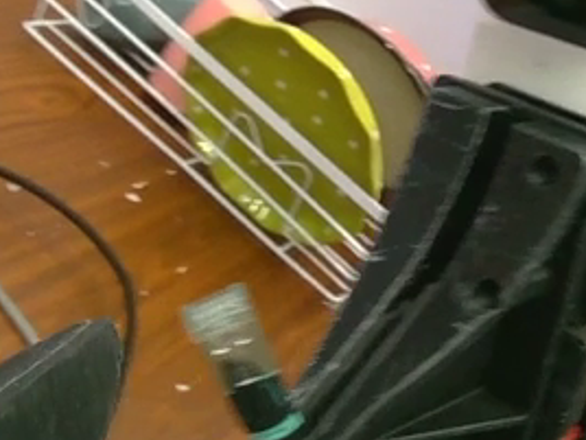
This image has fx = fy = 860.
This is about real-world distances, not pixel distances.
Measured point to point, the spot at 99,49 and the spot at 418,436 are 670 mm apart.
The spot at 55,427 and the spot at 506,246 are 113 mm apart.
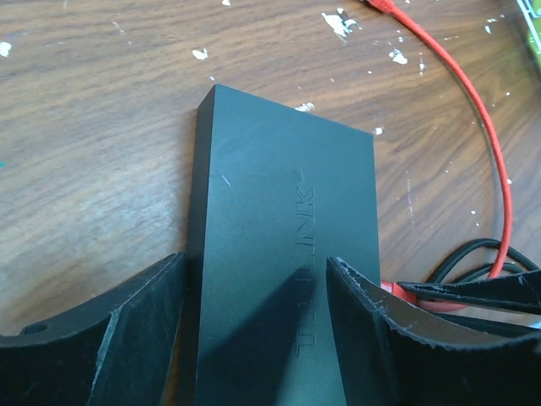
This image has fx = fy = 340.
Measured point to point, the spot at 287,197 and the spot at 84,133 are 92 mm apart.
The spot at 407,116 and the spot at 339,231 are 146 mm apart.
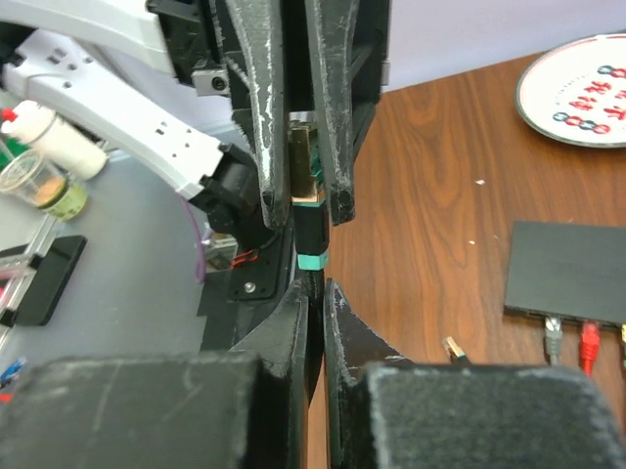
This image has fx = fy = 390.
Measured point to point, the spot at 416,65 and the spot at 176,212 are 471 mm apart.
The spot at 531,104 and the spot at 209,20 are 481 mm apart.
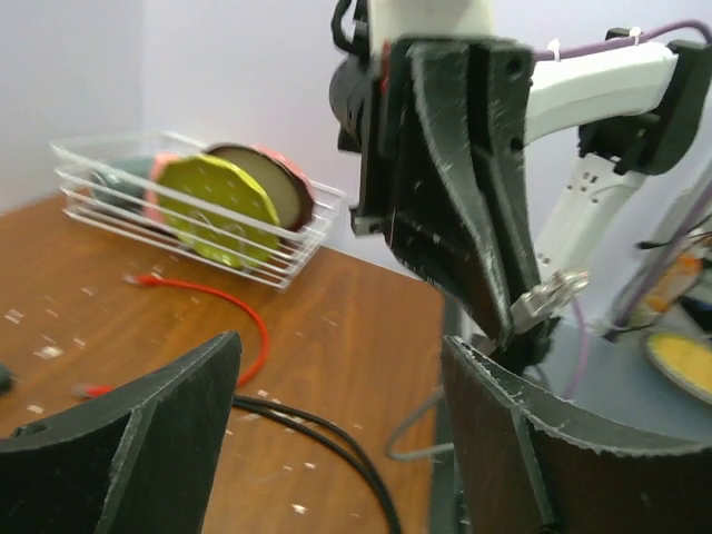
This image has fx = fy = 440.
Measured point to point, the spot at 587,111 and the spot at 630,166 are 103 mm apart.
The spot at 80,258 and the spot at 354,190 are 488 mm apart.
